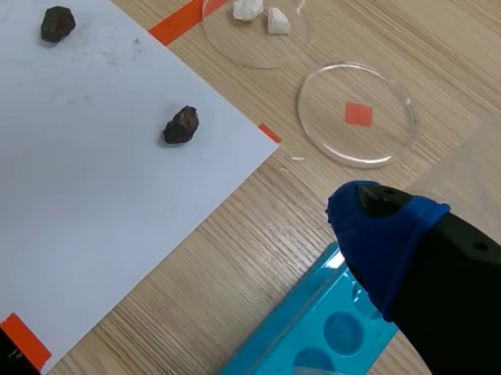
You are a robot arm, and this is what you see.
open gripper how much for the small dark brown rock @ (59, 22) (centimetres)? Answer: The small dark brown rock @ (59, 22): about 2.4 centimetres.
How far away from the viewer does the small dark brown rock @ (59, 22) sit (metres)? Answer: Estimated at 0.316 metres.
